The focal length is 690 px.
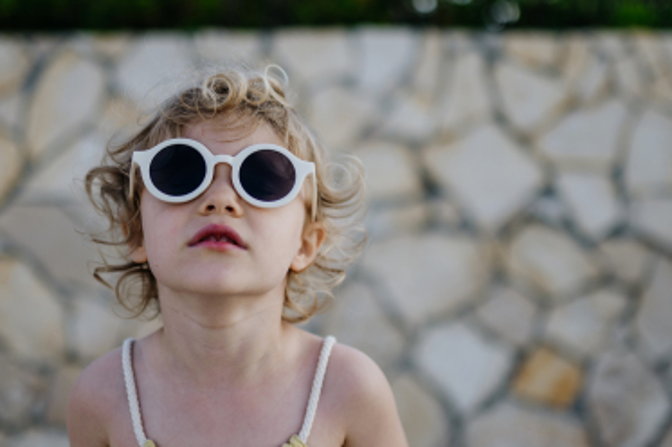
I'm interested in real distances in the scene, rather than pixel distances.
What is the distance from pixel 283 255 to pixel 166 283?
0.68ft

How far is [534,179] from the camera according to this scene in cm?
321

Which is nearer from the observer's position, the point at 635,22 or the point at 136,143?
the point at 136,143

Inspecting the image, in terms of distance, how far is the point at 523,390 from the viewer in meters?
3.21

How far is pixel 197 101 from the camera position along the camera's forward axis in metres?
1.26

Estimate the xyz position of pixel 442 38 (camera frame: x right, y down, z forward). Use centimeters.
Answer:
(50, -86, 318)

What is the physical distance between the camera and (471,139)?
3201mm

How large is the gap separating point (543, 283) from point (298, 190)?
228cm

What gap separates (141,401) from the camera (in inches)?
52.2

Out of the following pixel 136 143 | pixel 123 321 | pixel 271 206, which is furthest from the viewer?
pixel 123 321

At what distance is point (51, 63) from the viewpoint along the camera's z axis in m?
3.12

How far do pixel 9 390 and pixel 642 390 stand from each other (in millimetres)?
2870

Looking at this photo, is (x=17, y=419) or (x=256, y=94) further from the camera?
(x=17, y=419)

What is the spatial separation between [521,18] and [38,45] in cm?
229

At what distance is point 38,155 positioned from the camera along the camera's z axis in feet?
10.3

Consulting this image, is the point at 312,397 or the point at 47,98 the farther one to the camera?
the point at 47,98

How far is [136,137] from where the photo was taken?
1.39 metres

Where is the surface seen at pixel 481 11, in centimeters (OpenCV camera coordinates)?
(72, -104, 336)

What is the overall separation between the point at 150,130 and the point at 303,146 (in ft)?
1.00

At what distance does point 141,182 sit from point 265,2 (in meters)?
2.26

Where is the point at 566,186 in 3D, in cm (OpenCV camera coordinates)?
(108, -17, 321)

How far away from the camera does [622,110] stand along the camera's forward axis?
3196 mm

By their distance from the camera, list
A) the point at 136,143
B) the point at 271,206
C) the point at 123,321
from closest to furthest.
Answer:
the point at 271,206 < the point at 136,143 < the point at 123,321
